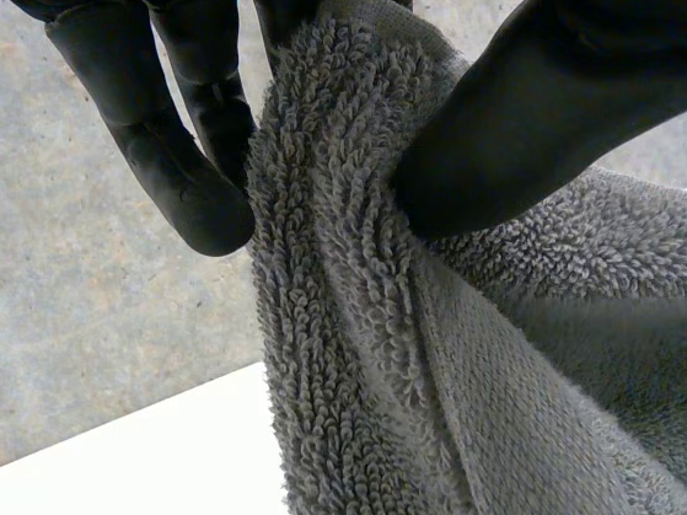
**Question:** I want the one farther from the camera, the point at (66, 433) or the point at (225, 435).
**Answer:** The point at (66, 433), it's more distant.

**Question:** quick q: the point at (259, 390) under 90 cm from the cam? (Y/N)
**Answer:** Y

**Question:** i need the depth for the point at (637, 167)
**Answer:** 80.8 cm.

